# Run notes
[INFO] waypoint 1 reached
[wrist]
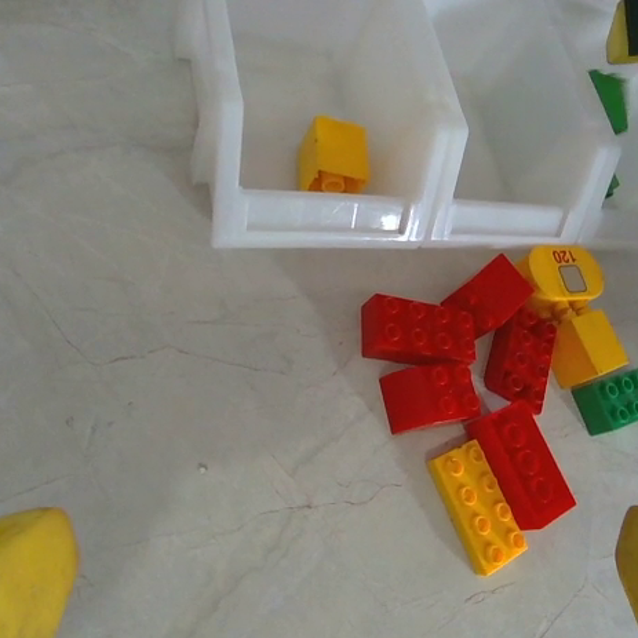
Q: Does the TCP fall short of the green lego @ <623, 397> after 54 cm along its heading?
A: No.
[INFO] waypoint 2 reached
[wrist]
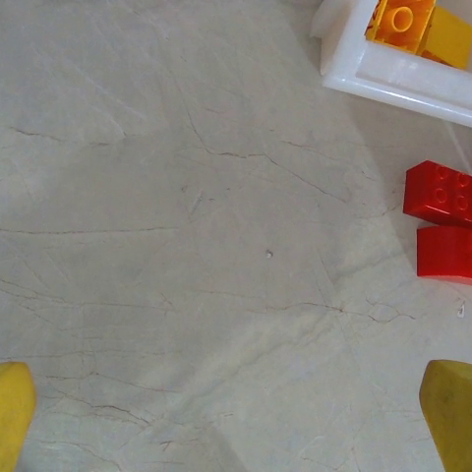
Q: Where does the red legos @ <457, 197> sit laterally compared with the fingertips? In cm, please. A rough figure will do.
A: 15 cm to the right.
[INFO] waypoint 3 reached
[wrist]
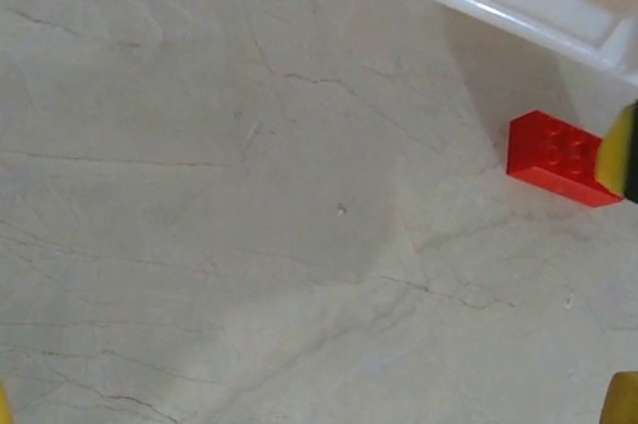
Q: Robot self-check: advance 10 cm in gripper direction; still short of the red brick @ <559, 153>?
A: Yes.
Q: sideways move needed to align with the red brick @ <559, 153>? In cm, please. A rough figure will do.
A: 13 cm to the right.
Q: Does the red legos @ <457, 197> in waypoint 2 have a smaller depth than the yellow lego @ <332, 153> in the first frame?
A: Yes.
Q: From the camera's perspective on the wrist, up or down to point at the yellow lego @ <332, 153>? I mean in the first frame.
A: Up.
